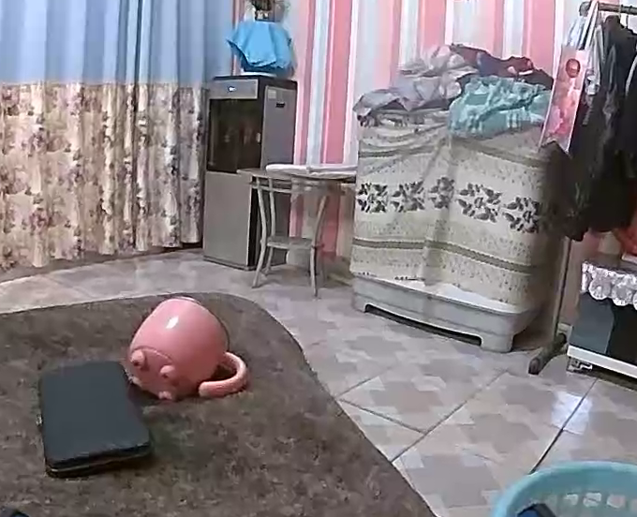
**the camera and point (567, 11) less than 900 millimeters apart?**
No.

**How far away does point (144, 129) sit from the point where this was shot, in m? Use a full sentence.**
Seen from the camera, point (144, 129) lies at a depth of 2.949 meters.

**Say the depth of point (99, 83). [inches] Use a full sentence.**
Measured from the camera, point (99, 83) is 106.2 inches away.

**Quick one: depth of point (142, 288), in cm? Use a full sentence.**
The range from the camera to point (142, 288) is 256.4 centimeters.

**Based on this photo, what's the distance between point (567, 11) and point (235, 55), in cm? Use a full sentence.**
Point (235, 55) lies at a distance from point (567, 11) of about 173.2 centimeters.

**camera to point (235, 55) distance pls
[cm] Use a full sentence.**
The z-distance from the camera to point (235, 55) is 302.2 centimeters.

